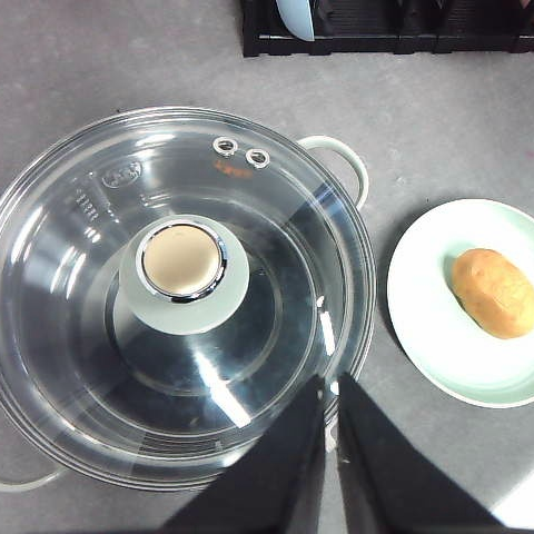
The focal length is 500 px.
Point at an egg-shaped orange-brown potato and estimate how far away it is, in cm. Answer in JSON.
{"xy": [497, 295], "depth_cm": 45.2}
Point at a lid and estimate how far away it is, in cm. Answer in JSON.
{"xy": [174, 266], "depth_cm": 26.5}
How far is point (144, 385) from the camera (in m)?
0.388
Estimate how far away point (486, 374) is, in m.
0.485
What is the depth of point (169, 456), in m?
0.309
